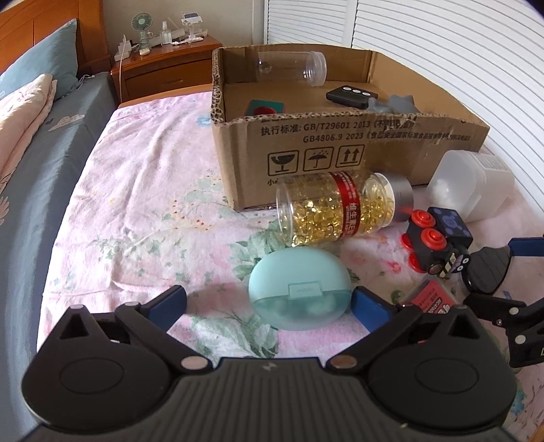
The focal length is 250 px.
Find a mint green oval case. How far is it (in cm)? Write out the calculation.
Pixel: (299, 289)
Opposite edges: (249, 292), (350, 284)
Apparent span = sqrt((350 - 249)**2 + (292 - 284)**2) = 101 px
Actual span ~ 5.6 cm
Depth = focal length * actual span / apparent span = 250 * 5.6 / 101 = 13.9 cm
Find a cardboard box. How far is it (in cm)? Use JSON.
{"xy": [326, 149], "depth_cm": 15.5}
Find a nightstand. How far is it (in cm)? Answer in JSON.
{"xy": [167, 64], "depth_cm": 79.3}
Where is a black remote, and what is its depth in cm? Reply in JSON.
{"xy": [352, 95], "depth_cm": 27.4}
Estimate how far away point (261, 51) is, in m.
0.29
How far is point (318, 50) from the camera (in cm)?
29.9
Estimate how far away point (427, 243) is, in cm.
13.7
